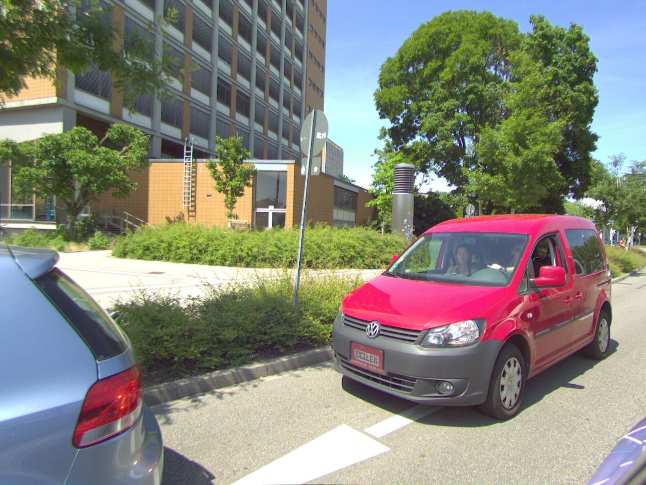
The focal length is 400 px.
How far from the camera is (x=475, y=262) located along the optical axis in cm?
530

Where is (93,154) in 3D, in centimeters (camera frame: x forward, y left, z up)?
(1936, 1125, 412)

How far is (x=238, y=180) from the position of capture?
16.5m

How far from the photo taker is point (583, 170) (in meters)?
30.8

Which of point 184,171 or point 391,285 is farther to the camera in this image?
point 184,171

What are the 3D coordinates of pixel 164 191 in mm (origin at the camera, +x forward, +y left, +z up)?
(24126, 9609, 2955)

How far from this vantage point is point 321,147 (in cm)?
525

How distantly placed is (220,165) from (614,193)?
697 inches

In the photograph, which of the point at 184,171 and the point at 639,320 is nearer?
the point at 639,320

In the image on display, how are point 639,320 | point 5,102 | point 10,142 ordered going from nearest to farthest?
1. point 5,102
2. point 639,320
3. point 10,142

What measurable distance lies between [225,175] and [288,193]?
6008 mm

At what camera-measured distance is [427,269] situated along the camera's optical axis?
5101 mm

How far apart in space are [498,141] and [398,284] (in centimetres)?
800

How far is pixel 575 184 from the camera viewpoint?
33692 mm

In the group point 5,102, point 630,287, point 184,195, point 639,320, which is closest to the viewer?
point 5,102

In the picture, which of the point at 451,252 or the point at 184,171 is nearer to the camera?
the point at 451,252

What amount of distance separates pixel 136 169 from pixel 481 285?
19.9m

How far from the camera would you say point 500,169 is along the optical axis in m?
11.0

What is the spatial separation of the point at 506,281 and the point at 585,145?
30120mm

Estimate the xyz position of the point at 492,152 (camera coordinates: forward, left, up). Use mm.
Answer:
(10534, -4432, 2261)

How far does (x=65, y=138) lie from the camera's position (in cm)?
2011

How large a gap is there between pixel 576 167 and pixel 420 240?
3376cm

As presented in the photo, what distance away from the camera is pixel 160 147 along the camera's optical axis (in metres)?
28.7
